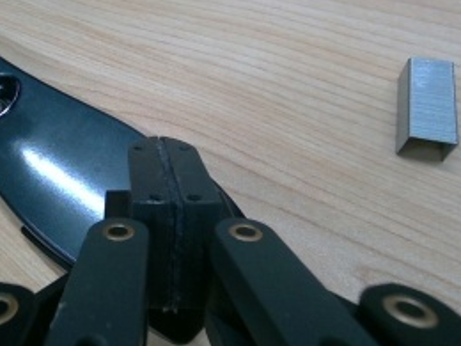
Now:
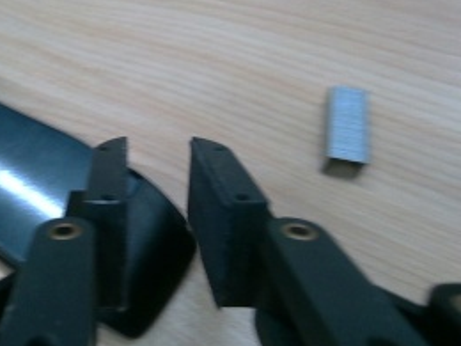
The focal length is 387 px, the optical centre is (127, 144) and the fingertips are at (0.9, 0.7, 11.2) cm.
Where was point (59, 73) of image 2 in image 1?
[102, 50]
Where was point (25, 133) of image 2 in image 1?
[70, 116]
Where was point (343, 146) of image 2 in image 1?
[424, 124]
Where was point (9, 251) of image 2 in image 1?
[50, 240]
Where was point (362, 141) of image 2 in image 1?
[447, 119]
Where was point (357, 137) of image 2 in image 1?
[441, 114]
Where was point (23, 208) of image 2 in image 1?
[67, 196]
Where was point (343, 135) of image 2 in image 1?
[423, 112]
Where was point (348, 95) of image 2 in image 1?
[429, 67]
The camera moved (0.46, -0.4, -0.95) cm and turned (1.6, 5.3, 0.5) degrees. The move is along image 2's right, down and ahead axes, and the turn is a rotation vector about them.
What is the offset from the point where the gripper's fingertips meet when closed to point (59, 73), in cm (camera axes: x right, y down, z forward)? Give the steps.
Match in image 1: (102, 50)
Lens distortion: small
Corrected for the turn = (102, 50) rotated by (-1.6, -5.3, -0.5) degrees = (65, 61)
Shift in y = 61 − 73 = -12 px
Pixels from centre = 61 − 144 = -83 px
Depth = (focal length × move down − pixels from centre × move ahead) / shift = (387 × (-0.4) − (-83) × (-0.95)) / (-12) = (-154.8 − 78.85) / (-12) = -233.65 / (-12) = 19.5 cm
Right of the camera = (x − centre x) × depth / focal length = (59 − 127) × 19.5 / 387 = -3.4 cm
Down from the camera = (y − centre y) × depth / focal length = (73 − 144) × 19.5 / 387 = -3.6 cm
From the fingertips = (right, down, depth) − fingertips = (-3.4, -3.6, 19.5) − (0.9, 0.7, 11.2) = (-4.3, -4.3, 8.3) cm
If I closed now, would that point be between the fingertips? no
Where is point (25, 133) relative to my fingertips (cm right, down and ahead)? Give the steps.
Match in image 1: (70, 116)
Lens distortion: small
Corrected for the turn = (70, 116) rotated by (-1.6, -5.3, -0.5) degrees = (33, 127)
Shift in x = 33 − 25 = 8 px, too small to triangulate
Estimated depth ≈ 14.8 cm
Right of the camera = (x − centre x) × depth / focal length = (25 − 127) × 14.8 / 387 = -3.9 cm
Down from the camera = (y − centre y) × depth / focal length = (133 − 144) × 14.8 / 387 = -0.4 cm
From the fingertips = (right, down, depth) − fingertips = (-3.9, -0.4, 14.8) − (0.9, 0.7, 11.2) = (-4.8, -1.1, 3.6) cm
If I closed now, would that point be between the fingertips? no
